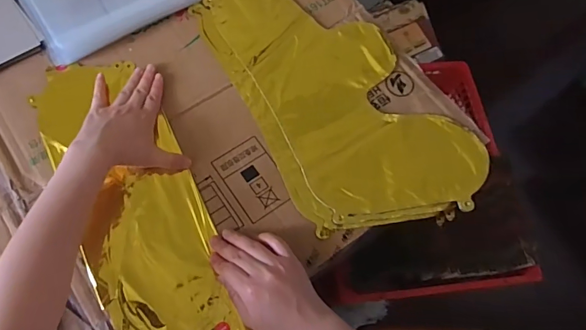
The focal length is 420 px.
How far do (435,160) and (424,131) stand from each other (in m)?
0.040

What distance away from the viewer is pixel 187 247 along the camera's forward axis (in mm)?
465

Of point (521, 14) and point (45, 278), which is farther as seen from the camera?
point (521, 14)

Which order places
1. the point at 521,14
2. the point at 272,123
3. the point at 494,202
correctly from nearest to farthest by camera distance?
1. the point at 272,123
2. the point at 494,202
3. the point at 521,14

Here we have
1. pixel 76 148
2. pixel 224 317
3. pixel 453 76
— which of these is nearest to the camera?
pixel 76 148

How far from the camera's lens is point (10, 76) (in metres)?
0.493

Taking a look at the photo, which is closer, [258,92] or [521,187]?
[258,92]

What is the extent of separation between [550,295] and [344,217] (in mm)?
1980

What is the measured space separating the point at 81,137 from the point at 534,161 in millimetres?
1966

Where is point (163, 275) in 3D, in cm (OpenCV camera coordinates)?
(-14.2, 12.0, 44.4)

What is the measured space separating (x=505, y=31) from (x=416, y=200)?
5.244 ft

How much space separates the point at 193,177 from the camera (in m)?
0.492

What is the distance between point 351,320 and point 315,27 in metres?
0.939

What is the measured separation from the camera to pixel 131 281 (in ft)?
1.407

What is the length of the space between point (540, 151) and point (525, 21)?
529 millimetres

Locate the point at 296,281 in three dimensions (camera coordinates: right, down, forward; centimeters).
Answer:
(0.2, 11.9, 43.5)

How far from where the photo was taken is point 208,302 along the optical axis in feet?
1.467

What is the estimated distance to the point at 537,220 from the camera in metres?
2.021

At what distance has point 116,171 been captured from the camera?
48.3 cm

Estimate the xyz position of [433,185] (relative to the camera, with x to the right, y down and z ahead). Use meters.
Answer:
(0.167, 0.025, 0.547)

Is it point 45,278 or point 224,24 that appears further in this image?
point 224,24

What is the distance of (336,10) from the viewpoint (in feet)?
2.023

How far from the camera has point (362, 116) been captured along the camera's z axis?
0.560 meters
